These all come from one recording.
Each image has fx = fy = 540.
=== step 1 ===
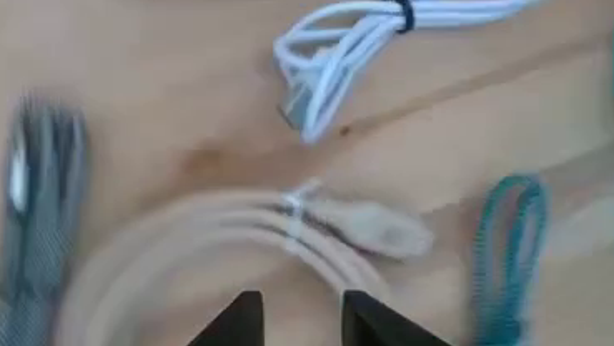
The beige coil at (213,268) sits 21 cm from the camera.
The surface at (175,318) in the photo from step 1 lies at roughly 21 cm from the camera.
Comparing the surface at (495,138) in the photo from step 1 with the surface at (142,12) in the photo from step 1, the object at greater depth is the surface at (495,138) in the photo from step 1.
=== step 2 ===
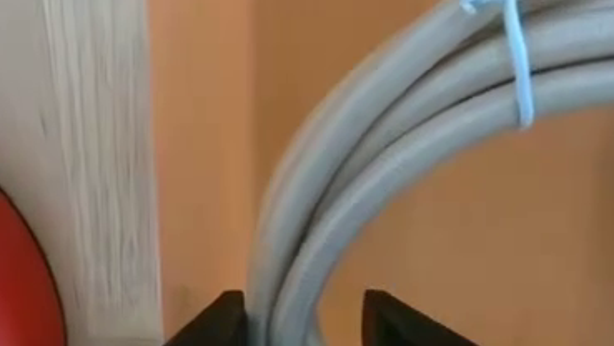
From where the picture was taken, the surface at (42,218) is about 14 cm away.
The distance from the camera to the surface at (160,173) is 14 cm.
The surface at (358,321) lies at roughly 15 cm from the camera.
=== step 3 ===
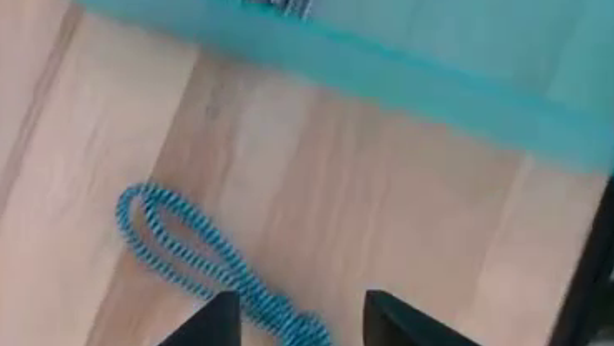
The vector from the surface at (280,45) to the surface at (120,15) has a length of 6 cm.
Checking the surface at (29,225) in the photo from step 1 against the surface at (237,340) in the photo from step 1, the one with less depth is the surface at (237,340) in the photo from step 1.
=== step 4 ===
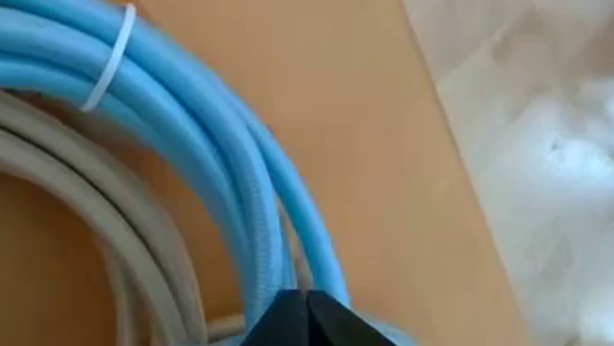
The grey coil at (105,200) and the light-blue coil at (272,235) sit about 4 cm from each other.
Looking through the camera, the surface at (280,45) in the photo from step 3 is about 18 cm away.
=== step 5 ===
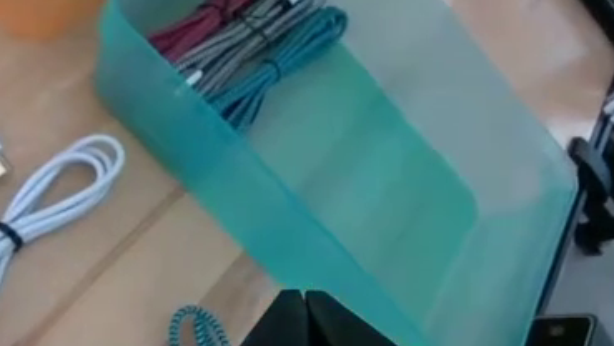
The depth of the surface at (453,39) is 35 cm.
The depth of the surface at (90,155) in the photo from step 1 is 19 cm.
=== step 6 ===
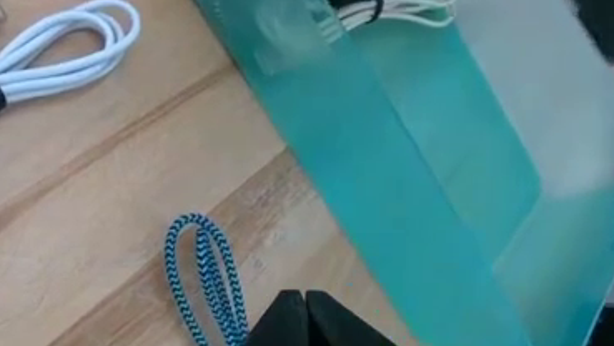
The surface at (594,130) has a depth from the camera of 35 cm.
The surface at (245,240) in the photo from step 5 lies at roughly 27 cm from the camera.
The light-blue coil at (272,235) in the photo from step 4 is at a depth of 12 cm.
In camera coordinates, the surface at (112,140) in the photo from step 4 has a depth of 13 cm.
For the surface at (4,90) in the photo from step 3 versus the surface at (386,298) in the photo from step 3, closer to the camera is the surface at (386,298) in the photo from step 3.
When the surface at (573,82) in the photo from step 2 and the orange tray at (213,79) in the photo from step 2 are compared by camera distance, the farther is the orange tray at (213,79) in the photo from step 2.
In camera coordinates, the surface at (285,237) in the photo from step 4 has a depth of 12 cm.
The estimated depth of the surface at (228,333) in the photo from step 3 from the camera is 8 cm.
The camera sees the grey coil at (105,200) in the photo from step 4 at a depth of 12 cm.
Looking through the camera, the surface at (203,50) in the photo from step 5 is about 29 cm away.
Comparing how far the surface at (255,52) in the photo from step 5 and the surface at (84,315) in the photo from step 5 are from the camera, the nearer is the surface at (84,315) in the photo from step 5.
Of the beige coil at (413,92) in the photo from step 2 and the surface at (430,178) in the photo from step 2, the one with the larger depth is the surface at (430,178) in the photo from step 2.
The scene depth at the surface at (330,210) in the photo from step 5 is 32 cm.
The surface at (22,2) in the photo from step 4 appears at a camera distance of 10 cm.
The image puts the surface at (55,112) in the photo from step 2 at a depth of 13 cm.
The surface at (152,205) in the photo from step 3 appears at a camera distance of 18 cm.
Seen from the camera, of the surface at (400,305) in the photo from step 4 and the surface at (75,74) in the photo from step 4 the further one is the surface at (400,305) in the photo from step 4.
